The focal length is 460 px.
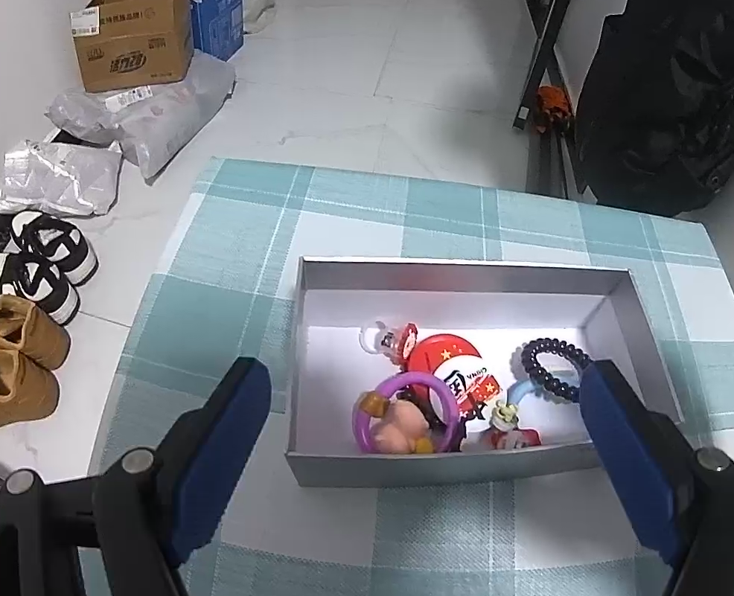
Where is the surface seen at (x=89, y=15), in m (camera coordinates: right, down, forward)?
(-0.625, -0.573, 0.710)

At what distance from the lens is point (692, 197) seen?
426 mm

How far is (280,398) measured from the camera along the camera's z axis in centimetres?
24.0

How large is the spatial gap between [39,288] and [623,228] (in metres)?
0.83

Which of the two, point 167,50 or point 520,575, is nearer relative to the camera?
point 520,575

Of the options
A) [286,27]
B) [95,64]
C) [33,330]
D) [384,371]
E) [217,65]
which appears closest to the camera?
[384,371]

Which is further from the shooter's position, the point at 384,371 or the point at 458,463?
the point at 384,371

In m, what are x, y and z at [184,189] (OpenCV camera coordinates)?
(-0.391, -0.218, 0.895)

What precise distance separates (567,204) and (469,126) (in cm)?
82.5

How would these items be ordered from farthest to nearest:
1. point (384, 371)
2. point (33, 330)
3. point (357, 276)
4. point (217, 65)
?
1. point (217, 65)
2. point (33, 330)
3. point (384, 371)
4. point (357, 276)

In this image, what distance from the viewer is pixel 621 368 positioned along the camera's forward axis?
0.23m

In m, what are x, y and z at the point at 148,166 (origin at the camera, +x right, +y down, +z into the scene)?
(-0.468, -0.262, 0.859)

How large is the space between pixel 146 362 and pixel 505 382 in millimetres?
206

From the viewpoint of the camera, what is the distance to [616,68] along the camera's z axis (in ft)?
1.53

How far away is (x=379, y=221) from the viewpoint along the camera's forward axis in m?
0.32

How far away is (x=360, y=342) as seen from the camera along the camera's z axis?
0.26 metres

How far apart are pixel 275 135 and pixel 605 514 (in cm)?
100.3

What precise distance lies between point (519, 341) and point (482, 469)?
4.01 inches

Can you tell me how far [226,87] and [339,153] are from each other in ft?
1.19

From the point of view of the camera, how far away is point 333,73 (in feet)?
3.87

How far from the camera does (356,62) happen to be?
48.24 inches

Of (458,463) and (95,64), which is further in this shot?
(95,64)

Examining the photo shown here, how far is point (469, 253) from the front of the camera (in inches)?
12.08
